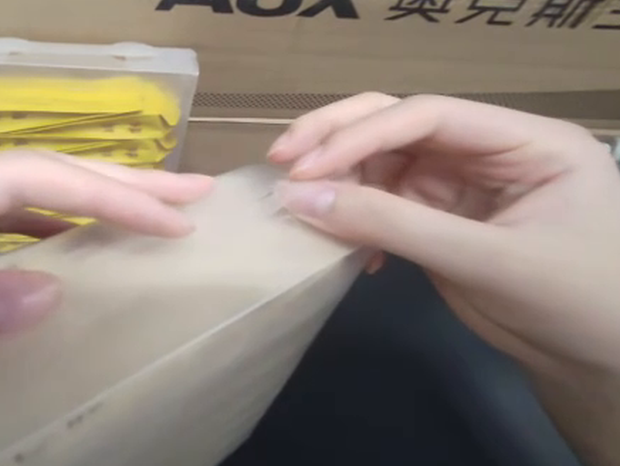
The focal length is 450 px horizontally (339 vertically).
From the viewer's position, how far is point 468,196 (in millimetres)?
170

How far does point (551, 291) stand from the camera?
13.5 cm

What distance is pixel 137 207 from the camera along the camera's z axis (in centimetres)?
9.0

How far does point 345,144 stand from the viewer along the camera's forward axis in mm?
126

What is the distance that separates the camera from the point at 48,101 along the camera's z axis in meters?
0.215

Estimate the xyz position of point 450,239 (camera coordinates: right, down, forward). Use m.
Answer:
(0.031, 0.001, 0.127)

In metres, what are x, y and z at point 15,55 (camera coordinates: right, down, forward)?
(-0.150, -0.124, 0.190)

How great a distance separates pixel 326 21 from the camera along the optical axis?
29.2cm

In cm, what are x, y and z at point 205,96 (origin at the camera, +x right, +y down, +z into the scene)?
(-6.7, -12.6, 29.9)

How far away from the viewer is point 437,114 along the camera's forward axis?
13.4 cm

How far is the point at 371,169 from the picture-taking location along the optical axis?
0.559 ft

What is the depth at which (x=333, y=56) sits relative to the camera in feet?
1.046
